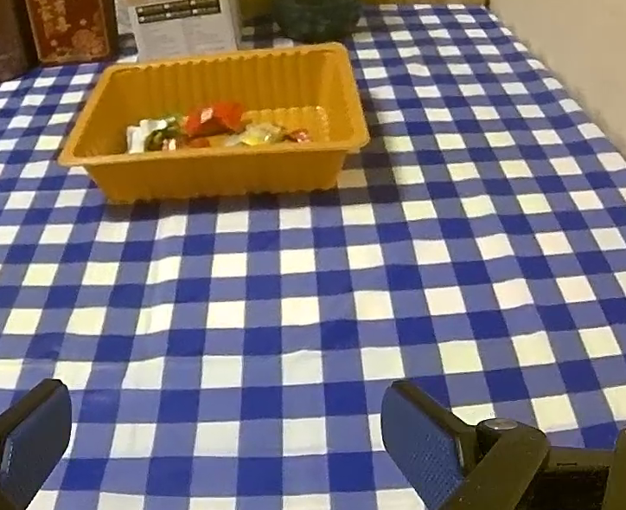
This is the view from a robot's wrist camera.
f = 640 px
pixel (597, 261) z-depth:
50.8 centimetres.
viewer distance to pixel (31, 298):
49.5 centimetres.
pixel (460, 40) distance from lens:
84.6 centimetres.
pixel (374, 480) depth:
37.0 centimetres.
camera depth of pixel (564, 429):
38.9 centimetres.
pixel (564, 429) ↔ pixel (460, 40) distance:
61.2 centimetres.
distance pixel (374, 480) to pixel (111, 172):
35.5 centimetres.
